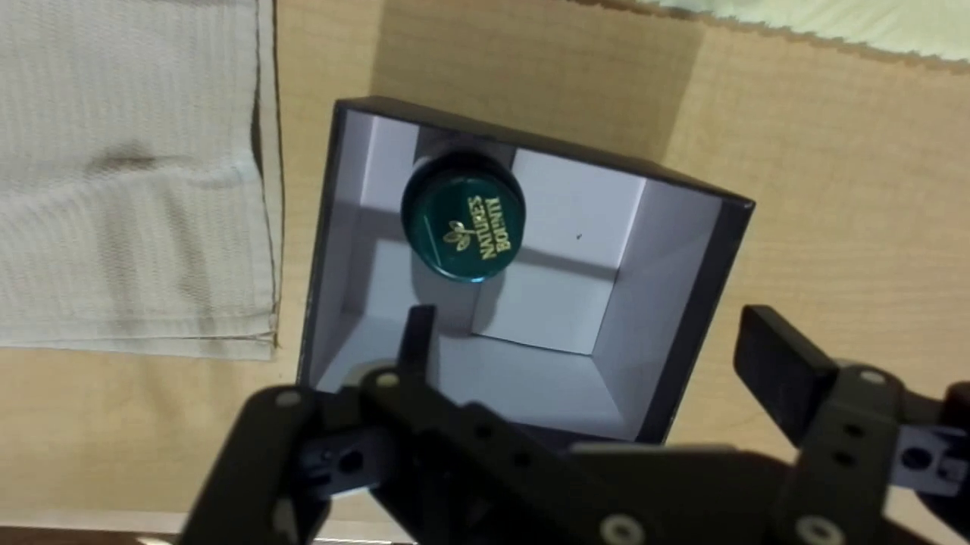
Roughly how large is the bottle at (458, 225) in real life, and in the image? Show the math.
Actual size ≈ 4.6 cm
Edges: (435, 272), (492, 158)
Apparent size = sqrt((492 - 435)^2 + (272 - 158)^2) = 127 px
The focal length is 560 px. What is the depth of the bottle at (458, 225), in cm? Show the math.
Depth = focal length * actual size / apparent size = 560 * 4.6 / 127 = 20.3 cm
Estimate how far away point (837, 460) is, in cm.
8.6
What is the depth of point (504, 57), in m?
0.28
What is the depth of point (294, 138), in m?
0.28
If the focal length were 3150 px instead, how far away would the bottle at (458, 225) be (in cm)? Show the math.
Depth = focal length * actual size / apparent size = 3150 * 4.6 / 127 = 114.1 cm
